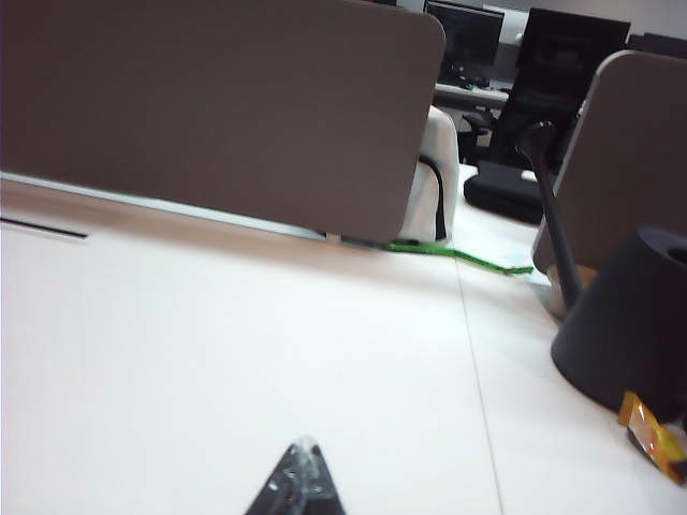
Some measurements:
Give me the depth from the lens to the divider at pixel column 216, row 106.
It's 0.683 m away.
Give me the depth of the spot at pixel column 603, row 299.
It's 0.520 m away.
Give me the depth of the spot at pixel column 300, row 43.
It's 0.633 m away.
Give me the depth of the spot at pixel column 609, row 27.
It's 2.768 m away.
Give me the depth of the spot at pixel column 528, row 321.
It's 0.649 m away.
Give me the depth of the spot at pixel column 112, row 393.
It's 0.422 m away.
